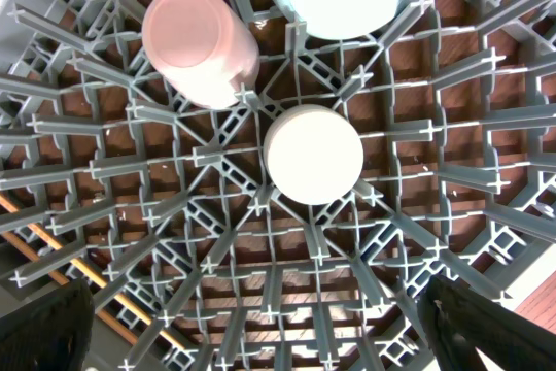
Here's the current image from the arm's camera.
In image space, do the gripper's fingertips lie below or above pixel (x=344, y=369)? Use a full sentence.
In the image, the gripper's fingertips are above pixel (x=344, y=369).

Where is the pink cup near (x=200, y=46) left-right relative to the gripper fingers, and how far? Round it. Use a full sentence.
I need to move sideways to line up with the pink cup near (x=200, y=46), and the move is 3 cm left.

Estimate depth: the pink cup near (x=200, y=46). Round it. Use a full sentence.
From where the picture was taken, the pink cup near (x=200, y=46) is about 19 cm away.

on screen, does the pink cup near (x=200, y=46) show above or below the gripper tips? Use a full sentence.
The pink cup near (x=200, y=46) appears above the gripper tips in the image.

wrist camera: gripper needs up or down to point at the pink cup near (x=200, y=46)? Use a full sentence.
From the wrist cam's viewpoint, getting the tool on the pink cup near (x=200, y=46) means going up.

